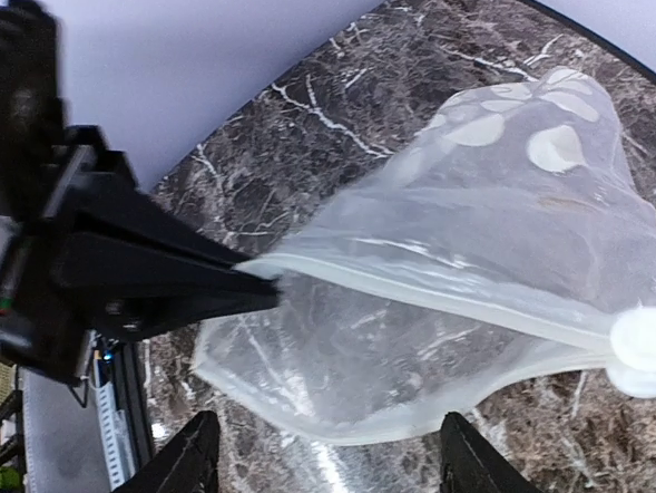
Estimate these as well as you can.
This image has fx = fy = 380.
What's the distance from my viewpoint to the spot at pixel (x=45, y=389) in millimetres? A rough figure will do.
In camera coordinates, the spot at pixel (x=45, y=389) has a depth of 594 mm.
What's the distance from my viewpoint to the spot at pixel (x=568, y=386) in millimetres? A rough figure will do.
In camera coordinates, the spot at pixel (x=568, y=386) has a depth of 233 mm.
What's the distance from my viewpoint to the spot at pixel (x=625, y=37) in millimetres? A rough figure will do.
In camera coordinates, the spot at pixel (x=625, y=37) has a depth of 290 mm.
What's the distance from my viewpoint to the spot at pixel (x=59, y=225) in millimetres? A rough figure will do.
In camera coordinates, the spot at pixel (x=59, y=225) has a depth of 107 mm.
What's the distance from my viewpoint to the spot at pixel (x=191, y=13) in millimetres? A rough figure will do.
In camera coordinates, the spot at pixel (x=191, y=13) has a depth of 470 mm.
